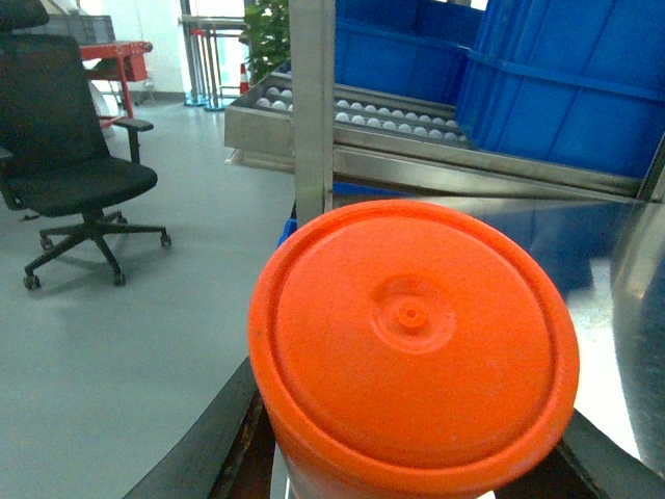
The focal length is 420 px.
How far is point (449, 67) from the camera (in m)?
1.151
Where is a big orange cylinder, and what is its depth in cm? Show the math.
Pixel: (414, 356)
Endpoints: (249, 349), (577, 349)
Span in the image = 577 - 249 = 328 px
Actual span ≈ 5.0 cm
Depth = focal length * actual span / span in the image = 420 * 5.0 / 328 = 6.4 cm
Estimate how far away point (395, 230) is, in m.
0.068
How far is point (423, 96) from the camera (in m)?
1.195
